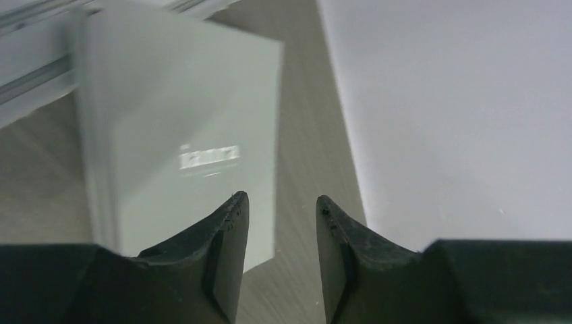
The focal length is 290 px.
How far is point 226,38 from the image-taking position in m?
0.221

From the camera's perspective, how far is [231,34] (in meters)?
0.223

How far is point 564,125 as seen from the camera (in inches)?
13.37

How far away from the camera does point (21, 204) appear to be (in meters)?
0.170

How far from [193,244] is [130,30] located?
0.478 feet

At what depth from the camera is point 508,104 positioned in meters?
0.356

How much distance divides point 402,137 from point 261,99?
0.294m

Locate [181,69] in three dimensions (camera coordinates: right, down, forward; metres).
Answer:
(-0.071, -0.064, 0.196)

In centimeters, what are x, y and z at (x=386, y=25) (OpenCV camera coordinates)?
(12.9, -17.6, 36.9)

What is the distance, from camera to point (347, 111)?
1.579 feet

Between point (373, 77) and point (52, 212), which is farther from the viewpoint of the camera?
point (373, 77)

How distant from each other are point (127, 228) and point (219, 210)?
107mm

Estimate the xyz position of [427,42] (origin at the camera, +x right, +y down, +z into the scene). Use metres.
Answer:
(0.175, -0.150, 0.357)

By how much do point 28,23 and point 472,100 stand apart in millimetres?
442

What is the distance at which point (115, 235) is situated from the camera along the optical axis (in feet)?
0.593

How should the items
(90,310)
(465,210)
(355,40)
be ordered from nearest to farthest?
1. (90,310)
2. (355,40)
3. (465,210)

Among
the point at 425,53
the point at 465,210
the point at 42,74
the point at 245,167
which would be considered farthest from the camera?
the point at 465,210

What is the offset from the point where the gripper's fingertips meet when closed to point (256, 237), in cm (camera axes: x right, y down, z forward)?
(-2.7, 5.6, 14.4)

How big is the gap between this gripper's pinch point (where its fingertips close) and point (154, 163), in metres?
0.097

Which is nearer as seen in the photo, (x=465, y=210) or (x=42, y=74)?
(x=42, y=74)

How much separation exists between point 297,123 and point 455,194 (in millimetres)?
313

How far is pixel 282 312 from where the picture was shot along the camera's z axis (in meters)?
0.417

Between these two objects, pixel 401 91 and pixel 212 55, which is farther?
pixel 401 91

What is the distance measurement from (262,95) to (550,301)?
0.251 meters

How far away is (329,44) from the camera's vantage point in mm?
413

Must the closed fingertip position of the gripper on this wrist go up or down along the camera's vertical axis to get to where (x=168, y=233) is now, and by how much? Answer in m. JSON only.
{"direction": "down", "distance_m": 0.033}

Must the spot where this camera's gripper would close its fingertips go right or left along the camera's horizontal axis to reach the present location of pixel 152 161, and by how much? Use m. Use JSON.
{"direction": "left", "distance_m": 0.086}
